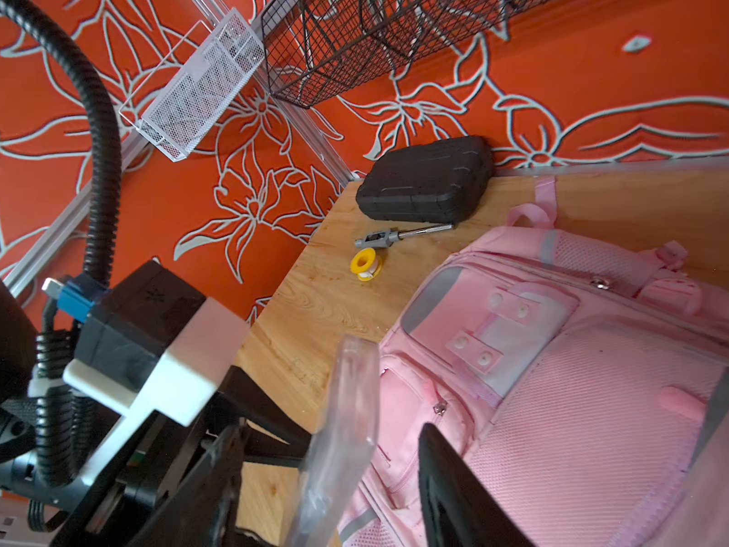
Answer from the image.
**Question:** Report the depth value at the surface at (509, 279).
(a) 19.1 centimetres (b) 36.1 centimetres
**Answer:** b

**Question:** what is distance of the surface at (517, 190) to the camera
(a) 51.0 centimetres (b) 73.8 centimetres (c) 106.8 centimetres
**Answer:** a

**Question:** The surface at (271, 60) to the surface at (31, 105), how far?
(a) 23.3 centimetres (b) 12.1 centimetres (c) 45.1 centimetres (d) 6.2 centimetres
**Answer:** c

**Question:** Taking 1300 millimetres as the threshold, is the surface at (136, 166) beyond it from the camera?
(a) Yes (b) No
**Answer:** b

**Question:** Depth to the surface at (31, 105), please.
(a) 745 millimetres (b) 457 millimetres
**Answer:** b

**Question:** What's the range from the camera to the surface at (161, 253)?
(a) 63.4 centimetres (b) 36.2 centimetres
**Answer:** a

